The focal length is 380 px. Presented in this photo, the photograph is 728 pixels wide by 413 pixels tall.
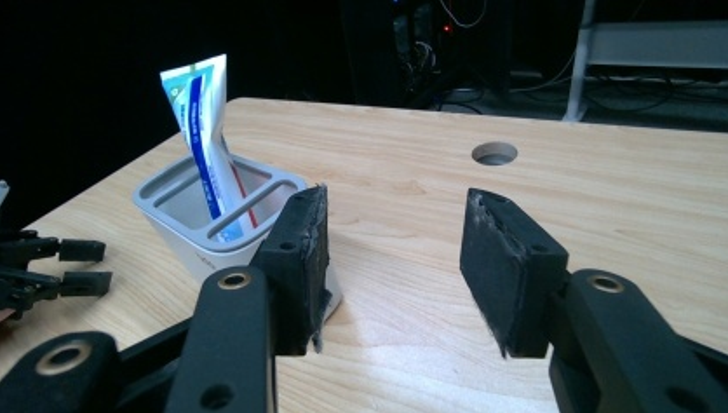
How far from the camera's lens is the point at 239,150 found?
56.9cm

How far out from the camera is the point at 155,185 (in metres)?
0.305

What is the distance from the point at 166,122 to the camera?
1.185 meters

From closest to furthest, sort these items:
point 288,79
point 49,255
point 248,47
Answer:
point 49,255, point 248,47, point 288,79

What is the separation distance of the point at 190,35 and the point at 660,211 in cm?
136.6

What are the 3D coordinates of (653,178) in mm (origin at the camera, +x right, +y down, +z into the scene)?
(269, -26, 348)

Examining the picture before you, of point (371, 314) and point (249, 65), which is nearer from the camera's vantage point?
point (371, 314)

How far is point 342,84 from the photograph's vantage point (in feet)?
5.839

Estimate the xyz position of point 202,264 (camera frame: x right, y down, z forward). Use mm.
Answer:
(-110, 39, 258)

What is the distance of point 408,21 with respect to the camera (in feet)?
6.043

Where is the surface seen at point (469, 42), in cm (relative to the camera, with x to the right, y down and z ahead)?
(48.3, -75.0, 172.5)

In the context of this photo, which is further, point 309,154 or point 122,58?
point 122,58

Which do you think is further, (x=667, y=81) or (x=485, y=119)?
(x=667, y=81)

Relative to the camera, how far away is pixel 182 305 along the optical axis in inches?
13.64

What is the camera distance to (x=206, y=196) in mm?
267

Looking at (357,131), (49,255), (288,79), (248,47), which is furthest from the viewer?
(288,79)

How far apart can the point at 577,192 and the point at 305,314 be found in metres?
0.349

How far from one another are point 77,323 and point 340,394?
0.276 metres

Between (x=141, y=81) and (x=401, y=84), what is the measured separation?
1069 millimetres

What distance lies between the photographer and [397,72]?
166.6cm

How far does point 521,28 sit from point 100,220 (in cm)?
208.1

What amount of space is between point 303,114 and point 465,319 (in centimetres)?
45.1

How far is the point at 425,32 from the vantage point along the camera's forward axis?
1953 mm
